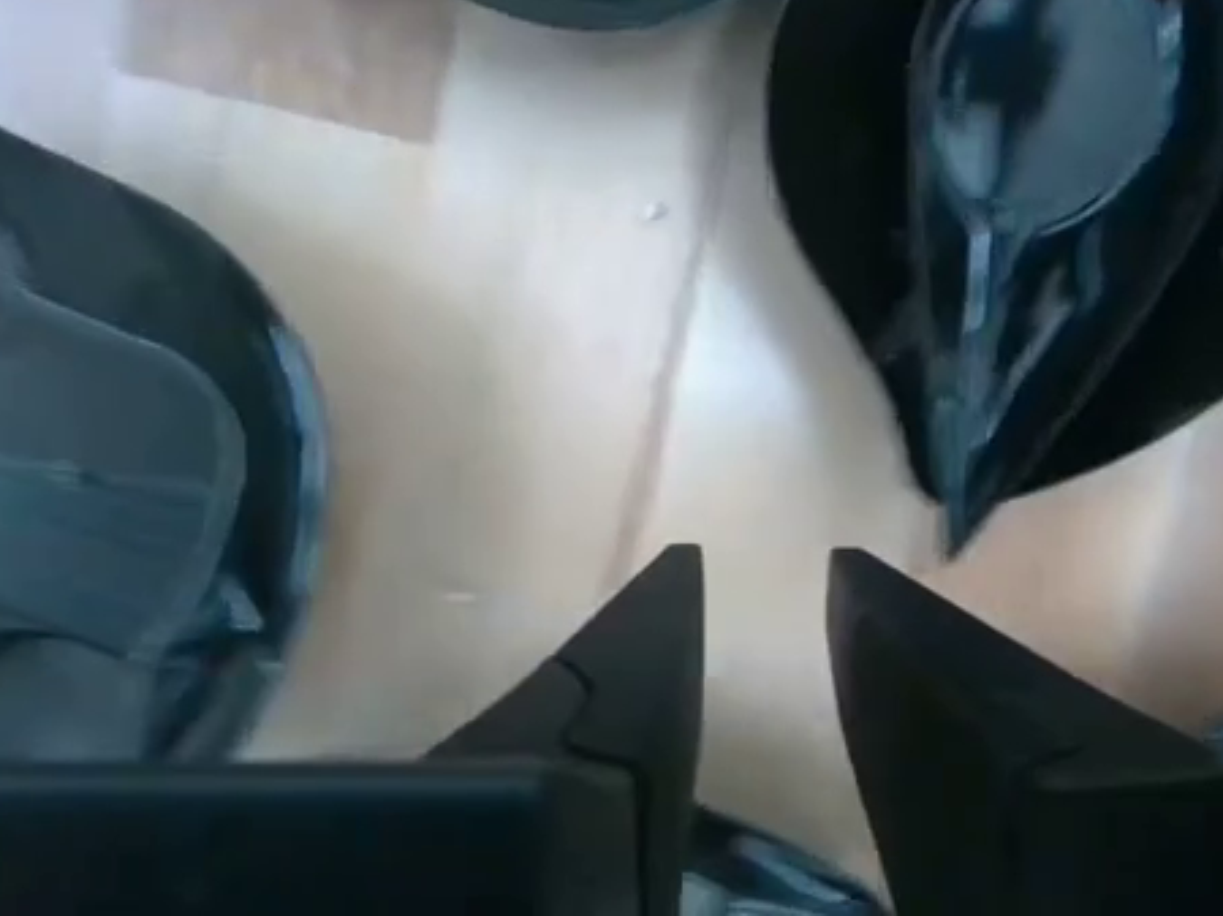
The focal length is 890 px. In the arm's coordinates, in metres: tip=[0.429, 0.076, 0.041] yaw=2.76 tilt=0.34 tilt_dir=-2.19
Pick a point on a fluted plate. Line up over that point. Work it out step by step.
Fluted plate: at (31, 482)
Going straight down, the gripper lands at: (729, 532)
Gap right in the image ≈ -0.102 m
Gap up in the image ≈ 0.009 m
Image right, in the arm's axes = (cos(yaw), sin(yaw)) = (cos(2.76), sin(2.76)) = (-0.928, 0.372)
Image up, in the arm's axes = (-sin(yaw), cos(yaw)) = (-0.372, -0.928)
Move = gap right × image right + gap up × image up = -0.102 × (-0.928, 0.372) + 0.009 × (-0.372, -0.928) = (0.091, -0.046) m
Goal = tip + move = (0.429, 0.076) + (0.091, -0.046) = (0.520, 0.030) m
Distance to move = √(0.091² + (-0.046)²) = 0.102 m
Lined up before moving (within 0.02 m)? 0.102 ≥ 0.02, so no
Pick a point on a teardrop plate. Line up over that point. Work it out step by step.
Teardrop plate: at (1134, 284)
Going straight down, the gripper lands at: (729, 532)
Gap right in the image ≈ 0.053 m
Gap up in the image ≈ 0.037 m
Image right, in the arm's axes = (cos(yaw), sin(yaw)) = (cos(2.76), sin(2.76)) = (-0.928, 0.372)
Image up, in the arm's axes = (-sin(yaw), cos(yaw)) = (-0.372, -0.928)
Move = gap right × image right + gap up × image up = 0.053 × (-0.928, 0.372) + 0.037 × (-0.372, -0.928) = (-0.063, -0.015) m
Goal = tip + move = (0.429, 0.076) + (-0.063, -0.015) = (0.366, 0.061) m
Distance to move = √((-0.063)² + (-0.015)²) = 0.065 m
Lined up before moving (within 0.02 m)? 0.065 ≥ 0.02, so no
